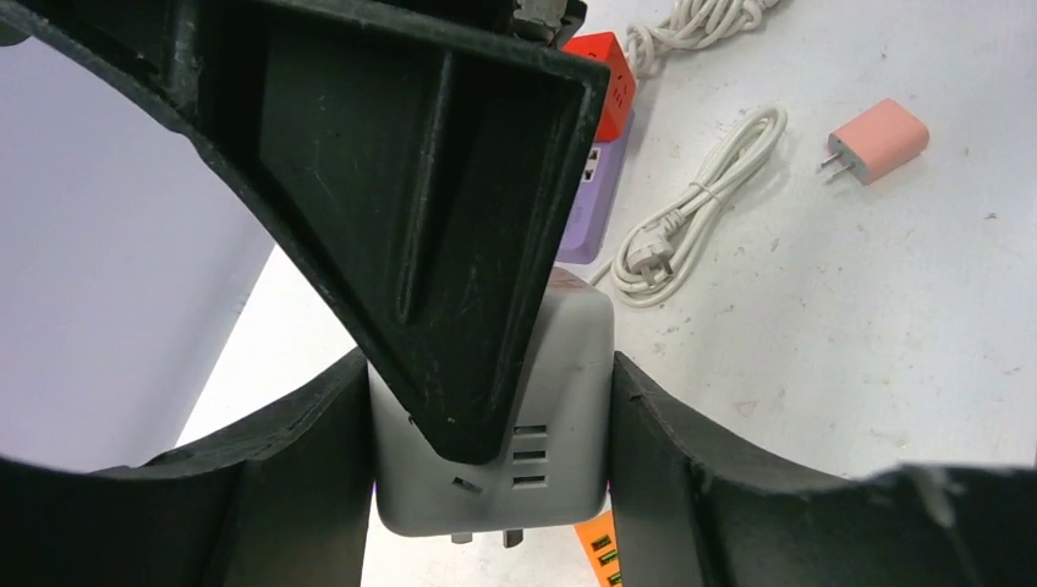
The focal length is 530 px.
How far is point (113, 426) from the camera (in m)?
0.582
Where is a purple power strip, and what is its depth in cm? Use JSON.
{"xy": [596, 195], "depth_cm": 43.5}
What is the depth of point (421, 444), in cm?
11.5
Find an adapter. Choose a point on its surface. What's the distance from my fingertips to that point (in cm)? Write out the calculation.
Where the fingertips would meet: pixel (497, 360), depth ≈ 14.9 cm
Adapter: pixel (883, 137), depth ≈ 35.2 cm
Ahead = object depth - fingertip depth = 35.2 - 14.9 = 20.3 cm
Right of the fingertips ≈ 25.3 cm
Down from the fingertips ≈ -12.6 cm
Total distance = √(ahead² + right² + down²) = √(20.3² + 25.3² + (-12.6)²) = 34.8 cm
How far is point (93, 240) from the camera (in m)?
0.523
